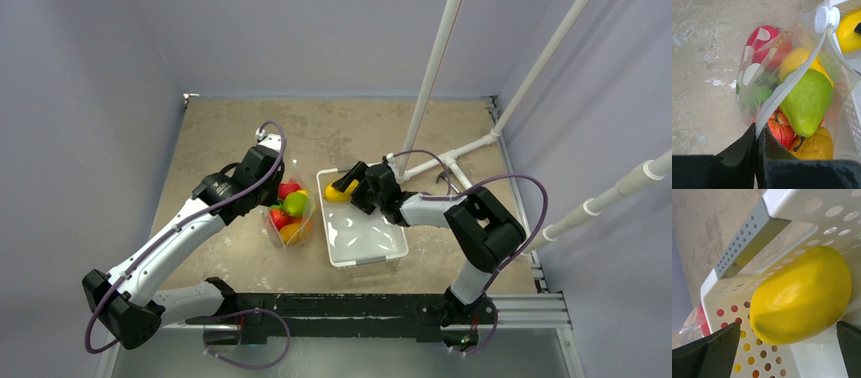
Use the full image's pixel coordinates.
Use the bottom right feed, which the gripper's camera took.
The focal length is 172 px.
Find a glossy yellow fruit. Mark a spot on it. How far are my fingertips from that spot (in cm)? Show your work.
Where the fingertips would meet: at (788, 316), depth: about 14.8 cm
Glossy yellow fruit: at (802, 295), depth: about 11.1 cm
Forward = object depth - fingertip depth = 11.1 - 14.8 = -3.7 cm
Right of the fingertips: about 0.9 cm
Down from the fingertips: about -2.0 cm
Distance = sqrt(forward^2 + right^2 + down^2) = sqrt((-3.7)^2 + 0.9^2 + (-2.0)^2) = 4.3 cm
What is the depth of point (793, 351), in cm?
21.0
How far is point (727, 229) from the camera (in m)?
0.28
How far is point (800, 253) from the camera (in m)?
0.12
